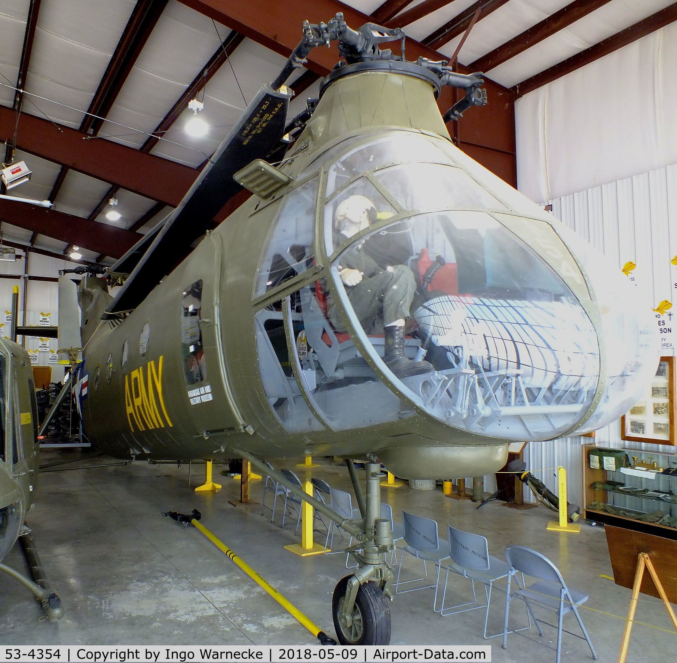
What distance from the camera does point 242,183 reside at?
3680mm

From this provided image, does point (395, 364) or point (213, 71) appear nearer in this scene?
point (395, 364)

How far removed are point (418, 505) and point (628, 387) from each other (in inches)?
283

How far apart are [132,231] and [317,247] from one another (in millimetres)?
19954

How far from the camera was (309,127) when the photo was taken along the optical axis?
3910 mm

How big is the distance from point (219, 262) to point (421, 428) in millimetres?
2062

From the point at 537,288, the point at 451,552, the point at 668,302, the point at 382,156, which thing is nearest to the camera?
the point at 537,288

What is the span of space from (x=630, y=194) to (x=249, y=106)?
6735 millimetres

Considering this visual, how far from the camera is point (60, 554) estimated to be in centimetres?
647

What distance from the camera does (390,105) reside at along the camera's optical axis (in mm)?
3703

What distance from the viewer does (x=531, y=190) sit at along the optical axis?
9.92 m

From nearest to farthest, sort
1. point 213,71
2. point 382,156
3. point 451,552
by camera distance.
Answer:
point 382,156
point 451,552
point 213,71

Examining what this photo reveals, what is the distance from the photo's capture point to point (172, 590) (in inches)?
210

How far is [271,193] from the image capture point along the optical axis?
12.0ft

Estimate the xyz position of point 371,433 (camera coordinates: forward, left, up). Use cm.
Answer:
(293, -18, -55)

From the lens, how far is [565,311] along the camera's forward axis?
8.32 ft

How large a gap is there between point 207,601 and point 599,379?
4.23 meters

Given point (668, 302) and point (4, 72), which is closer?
point (668, 302)

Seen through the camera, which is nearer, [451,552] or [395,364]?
[395,364]

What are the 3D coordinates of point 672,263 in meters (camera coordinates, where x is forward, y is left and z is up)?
(7.93, -4.91, 1.00)

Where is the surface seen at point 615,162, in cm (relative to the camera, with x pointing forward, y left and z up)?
(871, -448, 273)

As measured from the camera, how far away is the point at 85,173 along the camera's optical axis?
43.3ft

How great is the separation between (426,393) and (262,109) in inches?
110
